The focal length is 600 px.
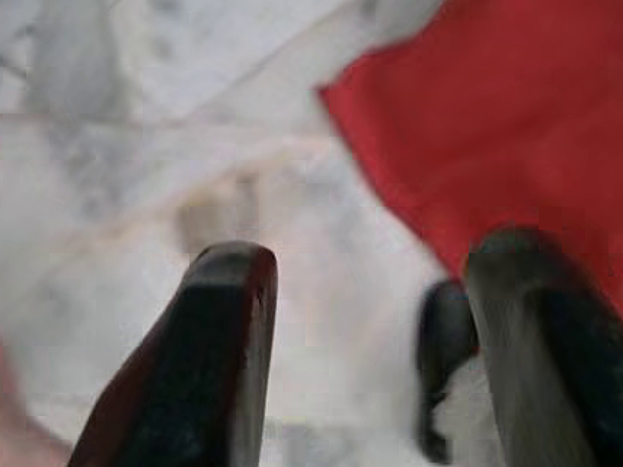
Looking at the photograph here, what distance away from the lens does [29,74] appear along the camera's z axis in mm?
660

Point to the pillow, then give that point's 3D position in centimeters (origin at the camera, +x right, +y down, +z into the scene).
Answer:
[590,83], at (18.7, -10.1, 38.7)

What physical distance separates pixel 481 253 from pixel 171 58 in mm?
611

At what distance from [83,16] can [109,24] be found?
31 mm

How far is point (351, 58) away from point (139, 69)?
233 mm

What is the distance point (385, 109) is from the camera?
557mm

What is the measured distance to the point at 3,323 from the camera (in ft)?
2.191

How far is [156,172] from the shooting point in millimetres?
648

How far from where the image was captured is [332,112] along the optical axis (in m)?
0.609

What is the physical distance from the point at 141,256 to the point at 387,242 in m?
0.267

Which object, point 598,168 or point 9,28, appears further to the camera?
point 9,28

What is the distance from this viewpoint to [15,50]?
0.661 m

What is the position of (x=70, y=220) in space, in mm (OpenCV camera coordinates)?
(-265, -15, 655)

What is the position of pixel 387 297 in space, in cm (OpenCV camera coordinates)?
(8.1, 6.8, 62.3)

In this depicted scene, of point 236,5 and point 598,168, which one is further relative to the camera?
point 236,5

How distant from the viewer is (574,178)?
426 millimetres

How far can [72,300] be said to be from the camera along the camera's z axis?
658 millimetres
